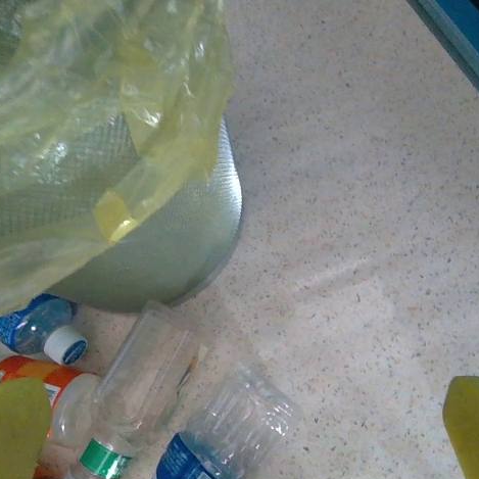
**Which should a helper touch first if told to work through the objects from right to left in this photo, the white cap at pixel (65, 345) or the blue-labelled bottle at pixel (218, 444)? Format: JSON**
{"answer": "the blue-labelled bottle"}

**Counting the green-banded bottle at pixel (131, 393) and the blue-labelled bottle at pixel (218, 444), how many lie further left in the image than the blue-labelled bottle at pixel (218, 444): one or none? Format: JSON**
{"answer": "one"}

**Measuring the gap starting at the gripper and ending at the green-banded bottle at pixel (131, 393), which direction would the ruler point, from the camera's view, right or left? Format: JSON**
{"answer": "left"}

